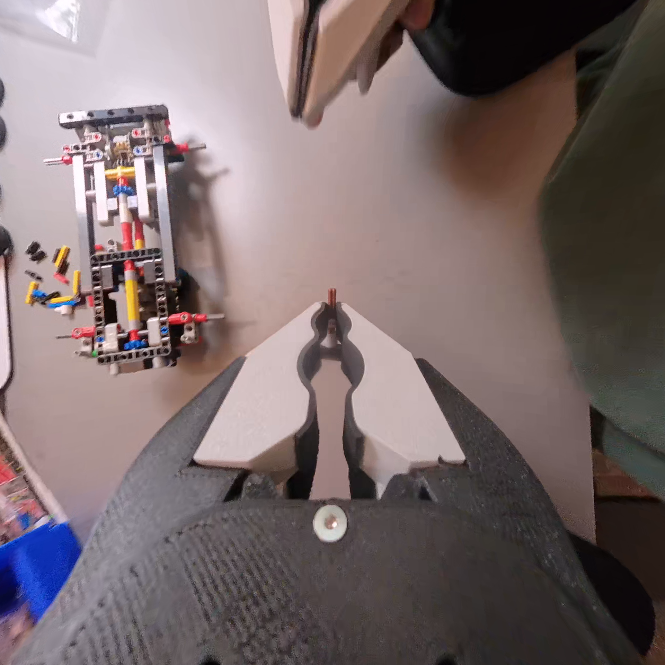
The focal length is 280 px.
Prompt: For this image, is the camera closer to the surface at (471, 323) or not, when compared with the surface at (58, 342)? (yes/no)
Response: Yes.

Prompt: Compute the depth of the surface at (185, 416) in camera coordinates. Answer in cm. No need to be exact. Just the number.
Response: 7

Prompt: What distance is the surface at (357, 382) from the camera at (cm)? No need to be exact. Just the number.
Response: 10

Prompt: How far would I have to move to get from the surface at (567, 426) to the surface at (357, 382) in a straight line (cm)? No need to be exact. Just the number.
Response: 23

Prompt: The surface at (188, 424) and the surface at (345, 30): which one is nearer to the camera?
Response: surface at (188, 424)

Prompt: What's the camera depth reading for the surface at (567, 426) (cm)? No need to be exact. Just the number.
Response: 22

Prompt: Report the point-to-point distance between the surface at (471, 323) and the surface at (185, 416). Answer in cm. No need to be exact. Just the number.
Response: 23

